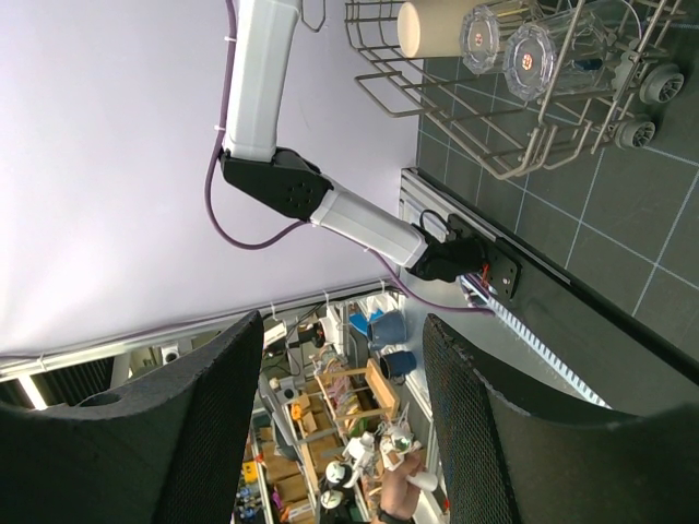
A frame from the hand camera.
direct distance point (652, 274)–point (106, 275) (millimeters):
906
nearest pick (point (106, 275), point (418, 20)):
point (418, 20)
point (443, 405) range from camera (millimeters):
107
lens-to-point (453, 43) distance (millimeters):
501
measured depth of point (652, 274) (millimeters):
454
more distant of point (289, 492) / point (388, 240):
point (289, 492)
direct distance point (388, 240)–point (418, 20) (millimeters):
281
